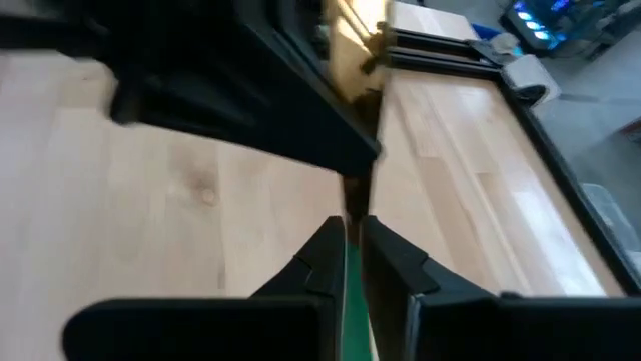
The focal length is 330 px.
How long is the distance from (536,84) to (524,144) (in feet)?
0.38

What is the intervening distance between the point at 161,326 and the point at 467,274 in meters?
0.37

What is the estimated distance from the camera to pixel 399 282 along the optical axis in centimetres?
6.9

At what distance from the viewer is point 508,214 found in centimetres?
42.1

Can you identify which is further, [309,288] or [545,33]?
[545,33]

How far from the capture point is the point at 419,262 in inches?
2.90

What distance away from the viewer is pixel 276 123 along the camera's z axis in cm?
10.3

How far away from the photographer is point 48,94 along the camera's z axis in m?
0.31

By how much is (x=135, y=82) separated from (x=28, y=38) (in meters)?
0.02

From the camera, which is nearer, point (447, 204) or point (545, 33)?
point (447, 204)

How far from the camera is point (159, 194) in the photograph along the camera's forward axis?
296mm

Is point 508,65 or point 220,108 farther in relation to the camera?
point 508,65

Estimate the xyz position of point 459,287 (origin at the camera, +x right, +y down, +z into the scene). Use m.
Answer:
(0.027, 0.020, 0.063)

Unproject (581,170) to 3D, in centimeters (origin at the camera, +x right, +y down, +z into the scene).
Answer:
(171.5, -6.3, 212.5)

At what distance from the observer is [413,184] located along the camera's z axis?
397mm

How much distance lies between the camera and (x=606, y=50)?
3174 millimetres

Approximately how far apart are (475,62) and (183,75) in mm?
590

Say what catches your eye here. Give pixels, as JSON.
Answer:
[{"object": "teal handle", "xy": [350, 294]}]
